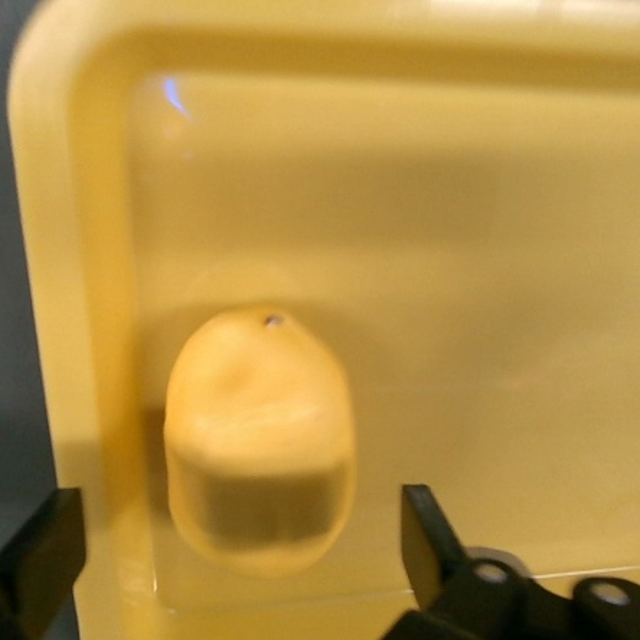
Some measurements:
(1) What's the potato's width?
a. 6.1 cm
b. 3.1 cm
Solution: a
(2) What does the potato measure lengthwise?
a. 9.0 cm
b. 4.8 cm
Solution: a
